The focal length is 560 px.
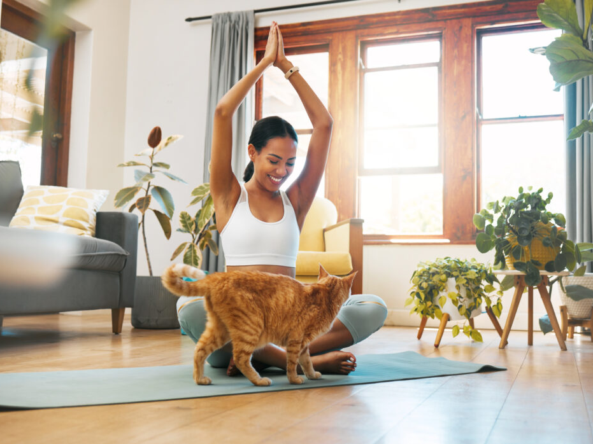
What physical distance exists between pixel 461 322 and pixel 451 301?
1364 mm

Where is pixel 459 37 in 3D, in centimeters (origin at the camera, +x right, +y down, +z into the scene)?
(129, -146, 444)

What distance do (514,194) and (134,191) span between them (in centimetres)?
286

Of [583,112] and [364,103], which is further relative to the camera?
[364,103]

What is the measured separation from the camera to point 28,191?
11.2 ft

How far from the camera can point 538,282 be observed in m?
2.76

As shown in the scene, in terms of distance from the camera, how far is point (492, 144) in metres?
4.45

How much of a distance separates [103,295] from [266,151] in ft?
6.01

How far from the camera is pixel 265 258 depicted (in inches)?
65.2

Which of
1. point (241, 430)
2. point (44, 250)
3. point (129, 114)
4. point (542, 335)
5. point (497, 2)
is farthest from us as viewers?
point (129, 114)

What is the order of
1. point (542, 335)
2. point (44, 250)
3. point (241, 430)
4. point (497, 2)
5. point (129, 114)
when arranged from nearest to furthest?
1. point (241, 430)
2. point (44, 250)
3. point (542, 335)
4. point (497, 2)
5. point (129, 114)

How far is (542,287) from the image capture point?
9.26 ft

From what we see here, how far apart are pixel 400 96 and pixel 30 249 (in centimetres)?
320

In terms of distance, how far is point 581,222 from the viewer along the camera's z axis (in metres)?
3.87

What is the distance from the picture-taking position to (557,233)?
2761 millimetres

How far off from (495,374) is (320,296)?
2.45ft

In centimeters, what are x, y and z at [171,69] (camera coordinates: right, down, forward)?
(-117, -142, 523)

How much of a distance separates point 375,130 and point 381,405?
142 inches

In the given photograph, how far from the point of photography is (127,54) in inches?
212

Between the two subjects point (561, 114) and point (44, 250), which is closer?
point (44, 250)

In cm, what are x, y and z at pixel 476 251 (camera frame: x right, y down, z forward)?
(136, 22, 423)

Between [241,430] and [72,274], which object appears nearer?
[241,430]

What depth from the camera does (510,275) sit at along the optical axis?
9.50 ft
